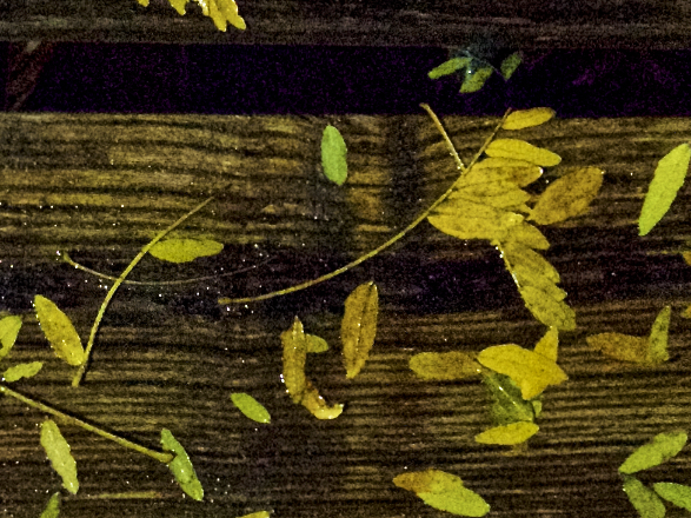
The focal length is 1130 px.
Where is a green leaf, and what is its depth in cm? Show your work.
Position in the image: (664, 186)
Opposite edges: (640, 234), (686, 141)
Apparent span = sqrt((686 - 640)^2 + (234 - 141)^2) = 104 px
Real span: about 3.3 cm
Distance from the camera = focal length * real span / apparent span = 1130 * 3.3 / 104 = 35.9 cm
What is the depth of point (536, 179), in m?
0.350
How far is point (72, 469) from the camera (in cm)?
36.0
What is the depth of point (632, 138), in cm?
35.3
